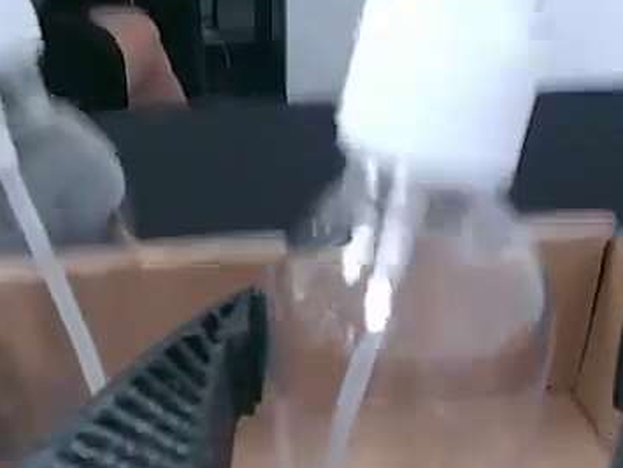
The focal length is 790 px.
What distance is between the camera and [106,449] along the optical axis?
9.3 centimetres

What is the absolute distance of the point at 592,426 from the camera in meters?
0.219

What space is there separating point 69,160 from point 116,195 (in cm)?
1.3

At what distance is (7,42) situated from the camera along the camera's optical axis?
119mm

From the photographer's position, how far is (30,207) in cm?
13.3

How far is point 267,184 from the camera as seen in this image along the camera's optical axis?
0.328 meters

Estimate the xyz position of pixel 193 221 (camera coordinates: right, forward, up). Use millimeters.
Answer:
(-46, 312, 5)

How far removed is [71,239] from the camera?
0.461ft

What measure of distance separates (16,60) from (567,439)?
0.168m

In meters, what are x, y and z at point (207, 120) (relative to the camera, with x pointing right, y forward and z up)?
(-0.047, 0.364, 0.052)

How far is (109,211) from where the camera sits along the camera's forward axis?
145mm

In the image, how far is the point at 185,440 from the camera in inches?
3.74

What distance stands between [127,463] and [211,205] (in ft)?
0.756

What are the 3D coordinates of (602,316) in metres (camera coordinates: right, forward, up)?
(0.080, 0.217, -0.023)

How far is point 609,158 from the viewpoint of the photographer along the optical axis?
31.5cm
